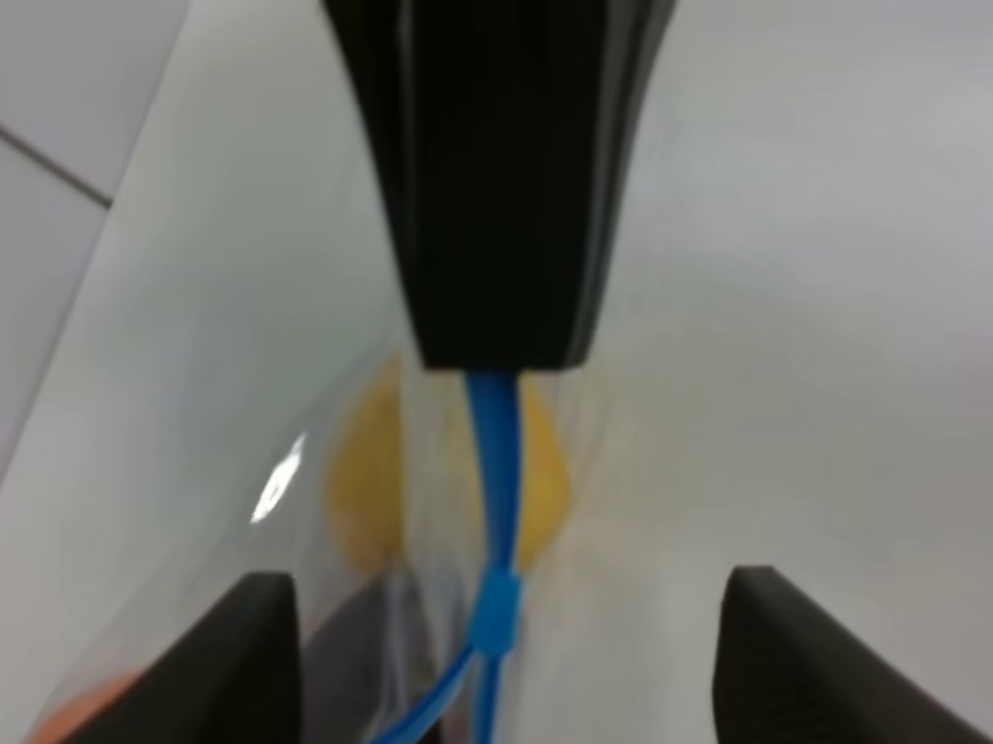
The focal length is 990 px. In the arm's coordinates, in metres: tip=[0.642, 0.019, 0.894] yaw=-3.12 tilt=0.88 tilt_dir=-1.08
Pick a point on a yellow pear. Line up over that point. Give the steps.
Yellow pear: at (365, 475)
Going straight down, the gripper lands at: (815, 711)
Error right in the picture ≈ -0.145 m
Error up in the picture ≈ 0.086 m
Picture right, in the arm's axes = (cos(yaw), sin(yaw)) = (cos(-3.12), sin(-3.12)) = (-1.000, -0.022)
Picture up, in the arm's axes = (-sin(yaw), cos(yaw)) = (0.022, -1.000)
Move = error right × picture right + error up × picture up = -0.145 × (-1.000, -0.022) + 0.086 × (0.022, -1.000) = (0.147, -0.083) m
Goal = tip + move = (0.642, 0.019) + (0.147, -0.083) = (0.789, -0.064) m
Length of the move = √(0.147² + (-0.083)²) = 0.169 m
Lined up before the move (within 0.02 m)? 0.169 ≥ 0.02, so no
